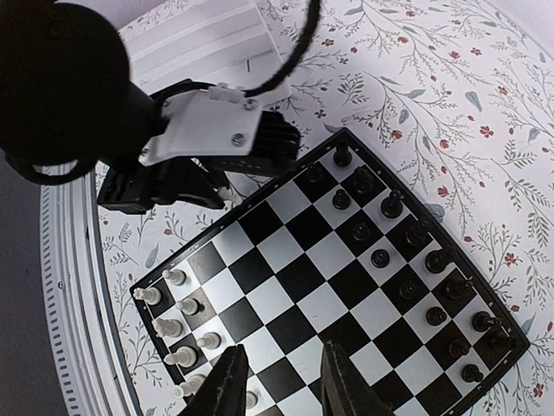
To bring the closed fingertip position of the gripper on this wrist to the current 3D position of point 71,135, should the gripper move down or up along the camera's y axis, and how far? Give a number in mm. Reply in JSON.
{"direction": "up", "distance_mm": 77}

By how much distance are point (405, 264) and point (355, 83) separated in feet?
0.715

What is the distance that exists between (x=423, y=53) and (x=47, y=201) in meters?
0.605

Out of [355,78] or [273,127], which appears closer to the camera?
[273,127]

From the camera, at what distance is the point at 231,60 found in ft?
1.232

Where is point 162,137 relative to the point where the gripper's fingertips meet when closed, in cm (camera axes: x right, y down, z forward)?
(-7.1, -9.3, 7.1)

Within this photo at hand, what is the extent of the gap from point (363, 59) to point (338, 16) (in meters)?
0.109

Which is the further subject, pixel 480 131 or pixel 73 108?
pixel 480 131

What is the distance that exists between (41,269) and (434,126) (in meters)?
0.559

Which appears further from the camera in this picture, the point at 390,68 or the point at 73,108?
the point at 390,68

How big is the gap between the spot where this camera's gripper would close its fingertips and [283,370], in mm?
151

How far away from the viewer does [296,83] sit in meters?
0.344

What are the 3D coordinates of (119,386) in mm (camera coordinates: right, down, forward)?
(-178, 203, 257)

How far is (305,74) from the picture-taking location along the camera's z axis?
34.5 centimetres

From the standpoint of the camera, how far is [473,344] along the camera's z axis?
0.189 m

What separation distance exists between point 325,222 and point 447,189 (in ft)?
0.420

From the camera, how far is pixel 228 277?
259 millimetres

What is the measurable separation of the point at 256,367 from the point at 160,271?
0.434 ft

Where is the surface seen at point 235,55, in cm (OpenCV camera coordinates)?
(-5.9, -20.8, 37.1)

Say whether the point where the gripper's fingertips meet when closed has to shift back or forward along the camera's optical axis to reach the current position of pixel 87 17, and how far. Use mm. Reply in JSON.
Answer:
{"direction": "back", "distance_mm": 24}

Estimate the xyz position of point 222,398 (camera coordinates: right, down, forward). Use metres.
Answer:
(-0.014, 0.049, 0.064)

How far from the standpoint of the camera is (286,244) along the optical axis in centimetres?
25.8

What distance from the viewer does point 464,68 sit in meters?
0.301

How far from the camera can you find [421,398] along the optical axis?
18.5cm

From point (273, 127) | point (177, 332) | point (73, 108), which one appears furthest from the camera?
point (177, 332)

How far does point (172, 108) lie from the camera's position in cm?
17.0

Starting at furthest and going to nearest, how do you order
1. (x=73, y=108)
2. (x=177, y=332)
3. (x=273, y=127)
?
(x=177, y=332)
(x=273, y=127)
(x=73, y=108)
